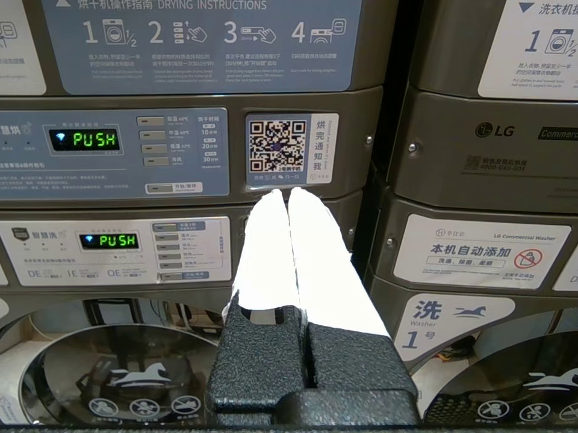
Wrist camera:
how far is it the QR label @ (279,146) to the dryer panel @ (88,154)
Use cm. approx 20.5 cm
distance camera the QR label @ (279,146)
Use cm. About 43.7 cm.
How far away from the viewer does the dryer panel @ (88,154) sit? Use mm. About 405 mm from the camera.
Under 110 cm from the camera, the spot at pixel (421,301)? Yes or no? yes
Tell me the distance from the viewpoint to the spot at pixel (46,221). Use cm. The spot at pixel (46,221) sits about 44.6 cm away.
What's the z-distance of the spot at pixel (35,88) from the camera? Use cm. Approximately 36.2 cm.
